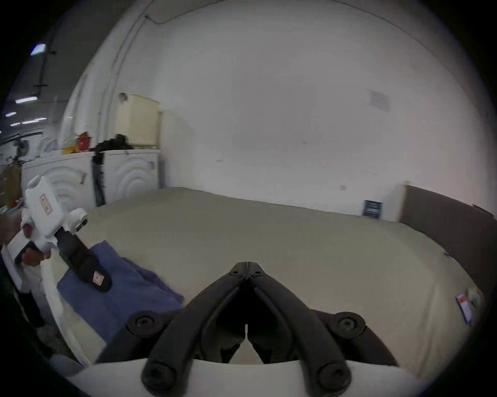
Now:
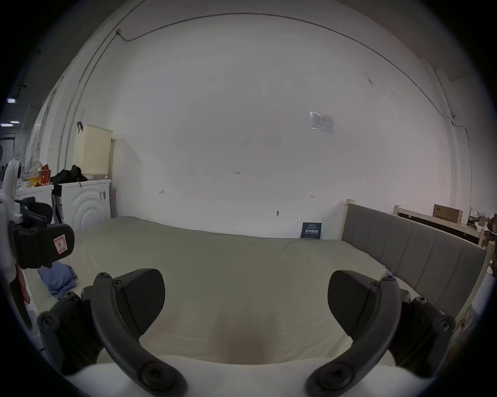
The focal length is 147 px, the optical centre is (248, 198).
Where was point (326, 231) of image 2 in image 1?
[385, 211]
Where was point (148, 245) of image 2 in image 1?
[211, 213]
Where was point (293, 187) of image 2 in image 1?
[358, 162]
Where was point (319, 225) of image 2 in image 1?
[380, 204]
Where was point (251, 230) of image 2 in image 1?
[315, 204]
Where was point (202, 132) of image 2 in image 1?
[265, 101]
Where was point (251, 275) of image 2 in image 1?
[336, 244]
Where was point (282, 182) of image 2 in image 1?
[348, 155]
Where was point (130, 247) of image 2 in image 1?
[190, 215]
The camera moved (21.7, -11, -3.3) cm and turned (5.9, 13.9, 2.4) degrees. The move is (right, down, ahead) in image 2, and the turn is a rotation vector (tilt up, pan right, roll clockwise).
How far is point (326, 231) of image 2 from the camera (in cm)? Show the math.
Same point in image 1: (385, 211)
Lens distortion: too large to triangulate
Depth by eye: about 112.7 cm
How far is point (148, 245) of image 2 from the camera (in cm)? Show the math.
Same point in image 1: (211, 213)
Lens distortion: too large to triangulate
Depth by eye: about 70.0 cm
